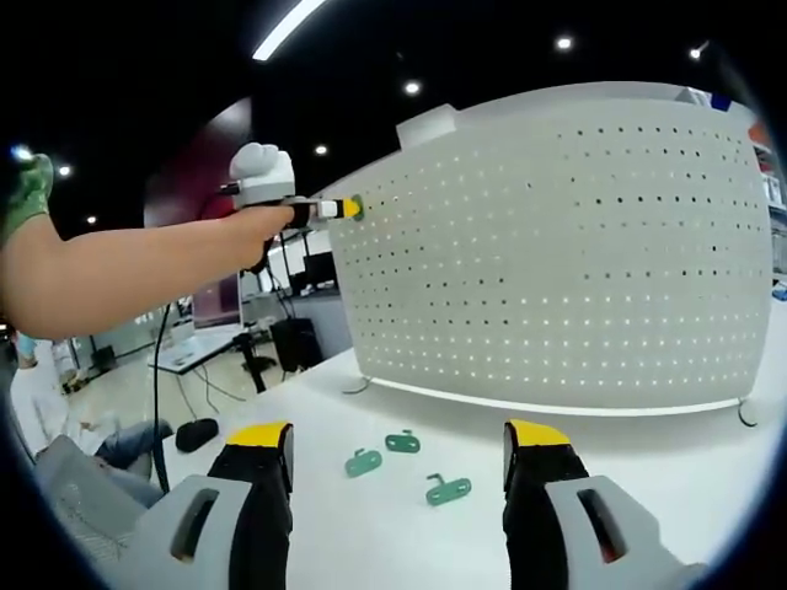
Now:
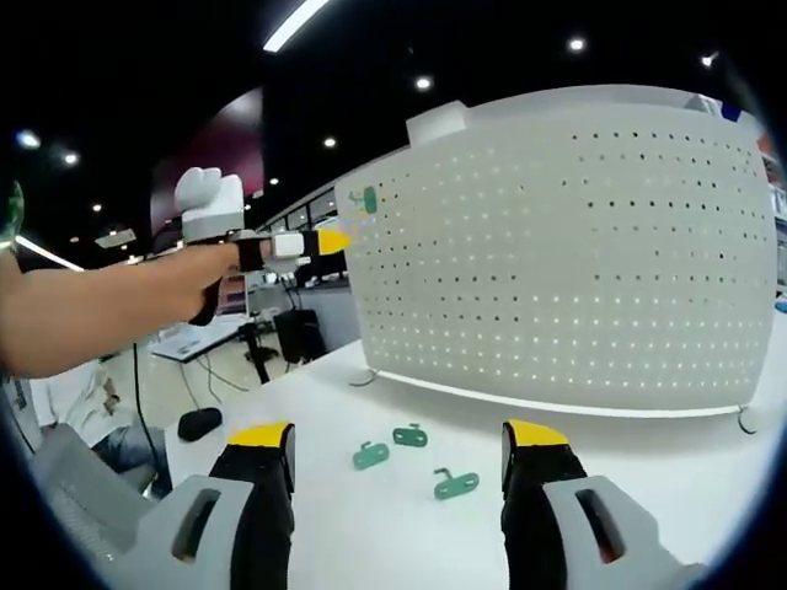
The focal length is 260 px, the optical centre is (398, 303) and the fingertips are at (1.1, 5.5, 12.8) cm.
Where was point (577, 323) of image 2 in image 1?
[567, 324]
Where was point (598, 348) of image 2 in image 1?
[590, 348]
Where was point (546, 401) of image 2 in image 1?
[538, 403]
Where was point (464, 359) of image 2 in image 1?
[455, 364]
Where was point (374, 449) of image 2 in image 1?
[367, 456]
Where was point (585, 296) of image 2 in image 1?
[575, 296]
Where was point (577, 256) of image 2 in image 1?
[567, 255]
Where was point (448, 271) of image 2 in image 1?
[436, 276]
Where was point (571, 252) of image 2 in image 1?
[559, 252]
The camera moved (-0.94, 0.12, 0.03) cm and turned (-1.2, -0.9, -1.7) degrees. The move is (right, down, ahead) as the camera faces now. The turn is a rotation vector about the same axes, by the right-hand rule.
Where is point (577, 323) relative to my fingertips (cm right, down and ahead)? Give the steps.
In image 1: (567, 324)
Lens distortion: too large to triangulate
Estimated depth ≈ 24.5 cm
Right of the camera ≈ 20.4 cm
Down from the camera ≈ 2.3 cm
Offset = (right, down, depth) - fingertips = (20.4, 2.3, 24.5) - (1.1, 5.5, 12.8) = (19.3, -3.2, 11.7) cm
Would the fingertips close on that exact spot? no
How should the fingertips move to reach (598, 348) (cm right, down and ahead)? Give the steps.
In image 1: (590, 348)
Lens distortion: too large to triangulate
Estimated depth ≈ 23.2 cm
Right of the camera ≈ 23.1 cm
Down from the camera ≈ 5.2 cm
Offset = (right, down, depth) - fingertips = (23.1, 5.2, 23.2) - (1.1, 5.5, 12.8) = (22.0, -0.3, 10.4) cm
Would the fingertips close on that exact spot? no
